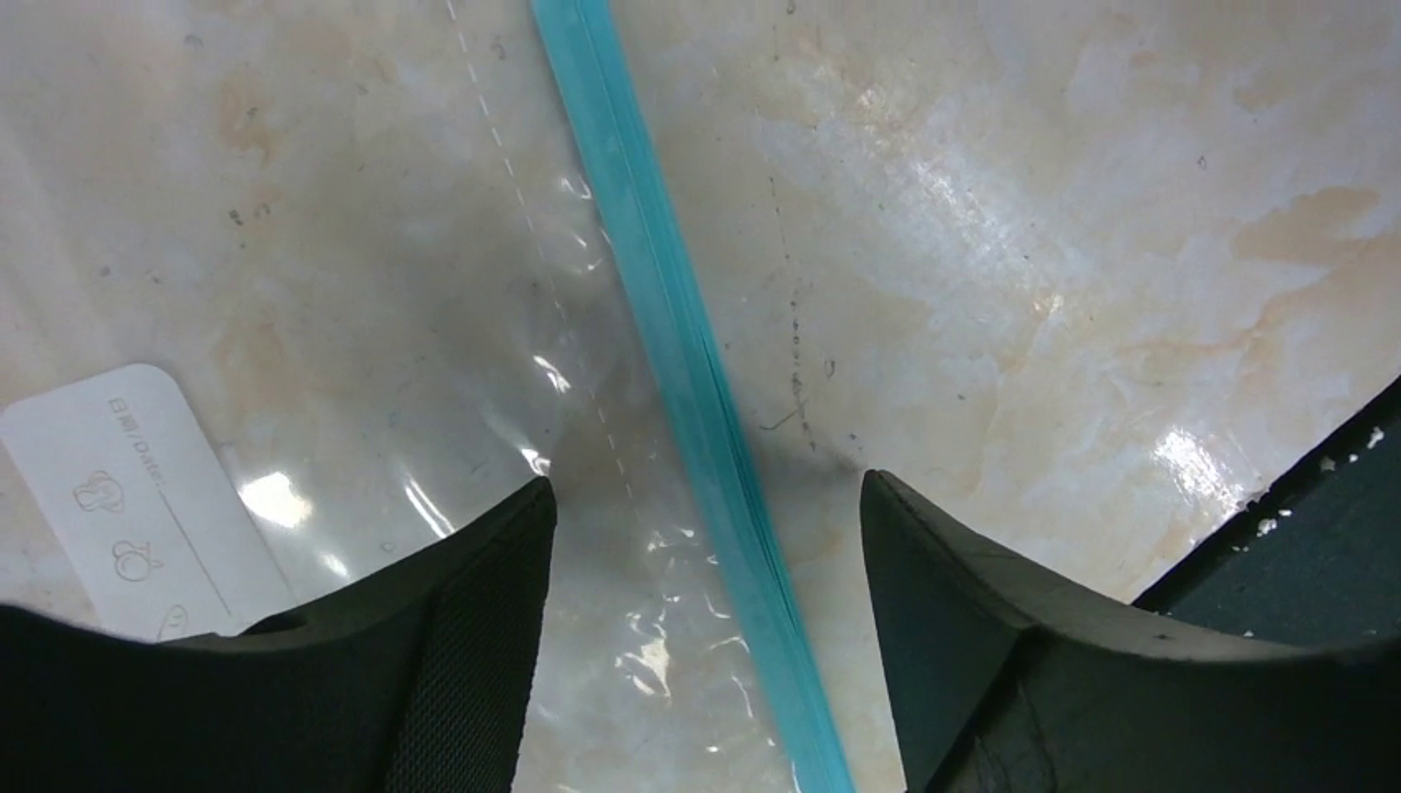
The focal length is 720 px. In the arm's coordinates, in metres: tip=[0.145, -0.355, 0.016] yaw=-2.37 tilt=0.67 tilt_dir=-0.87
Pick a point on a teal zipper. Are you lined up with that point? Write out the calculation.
Teal zipper: pixel (707, 458)
Where the gripper would land if lowered vertically: (710, 480)
Error right in the picture ≈ -0.001 m
Error up in the picture ≈ 0.005 m
Picture right, in the arm's axes = (cos(yaw), sin(yaw)) = (cos(-2.37), sin(-2.37)) = (-0.717, -0.697)
Picture up, in the arm's axes = (-sin(yaw), cos(yaw)) = (0.697, -0.717)
Move = error right × picture right + error up × picture up = -0.001 × (-0.717, -0.697) + 0.005 × (0.697, -0.717) = (0.004, -0.003) m
Goal = tip + move = (0.145, -0.355) + (0.004, -0.003) = (0.149, -0.358) m
Distance to move = √(0.004² + (-0.003)²) = 0.005 m
Lined up (within 0.02 m)? 0.005 < 0.02, so yes
